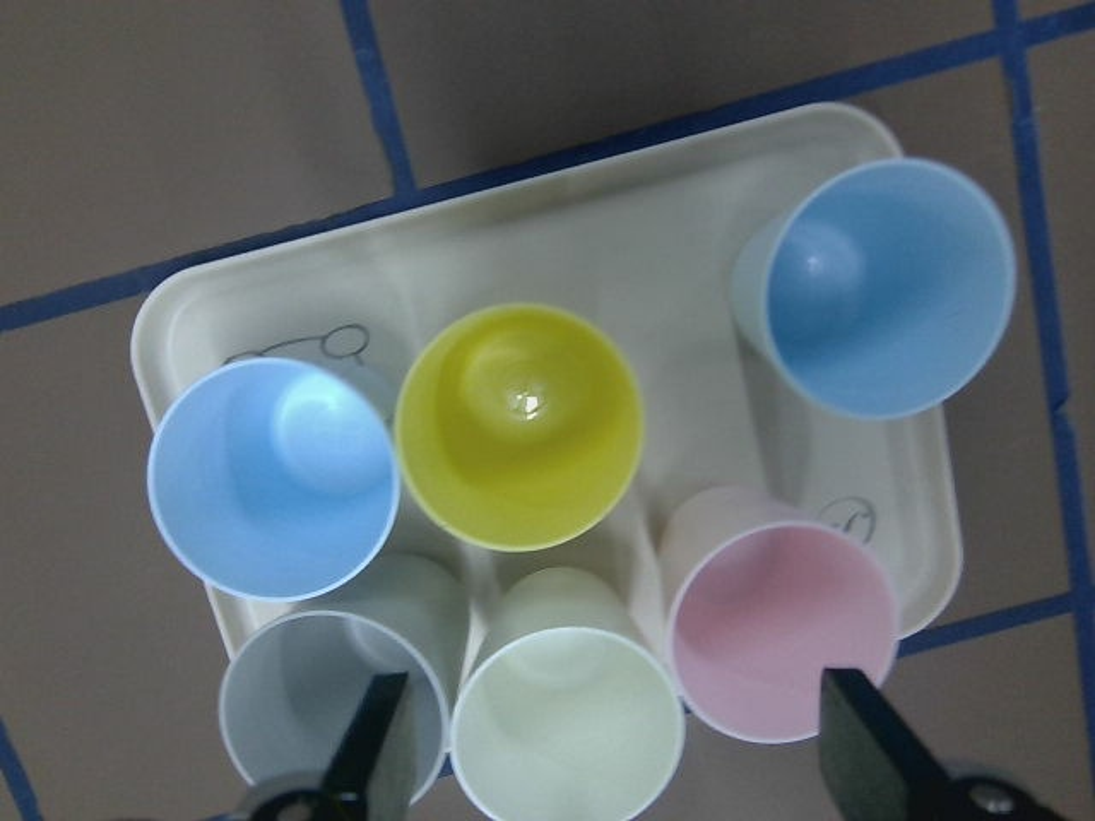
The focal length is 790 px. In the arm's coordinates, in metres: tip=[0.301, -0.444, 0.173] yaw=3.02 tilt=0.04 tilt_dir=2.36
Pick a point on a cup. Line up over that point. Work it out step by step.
Cup: pixel (876, 291)
Spot straight below the gripper: (571, 493)
Gap right in the image ≈ 0.113 m
Gap up in the image ≈ 0.080 m
Image right, in the arm's axes = (cos(yaw), sin(yaw)) = (cos(3.02), sin(3.02)) = (-0.993, 0.121)
Image up, in the arm's axes = (-sin(yaw), cos(yaw)) = (-0.121, -0.993)
Move = gap right × image right + gap up × image up = 0.113 × (-0.993, 0.121) + 0.080 × (-0.121, -0.993) = (-0.122, -0.066) m
Goal = tip + move = (0.301, -0.444) + (-0.122, -0.066) = (0.179, -0.510) m
Length of the move = √((-0.122)² + (-0.066)²) = 0.139 m
Already lined up (within 0.02 m)? 0.139 ≥ 0.02, so no
